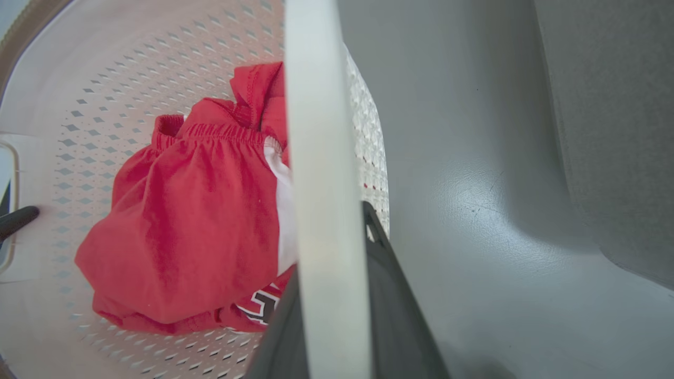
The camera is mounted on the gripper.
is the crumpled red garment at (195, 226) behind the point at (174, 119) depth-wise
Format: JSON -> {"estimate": false}
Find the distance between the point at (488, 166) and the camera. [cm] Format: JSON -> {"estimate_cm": 17.1}
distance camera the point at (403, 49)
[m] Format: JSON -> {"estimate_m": 0.194}
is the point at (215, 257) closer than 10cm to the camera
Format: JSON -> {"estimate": false}
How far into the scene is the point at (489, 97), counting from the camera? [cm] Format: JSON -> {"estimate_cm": 17.1}
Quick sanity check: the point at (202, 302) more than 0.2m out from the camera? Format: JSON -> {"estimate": false}
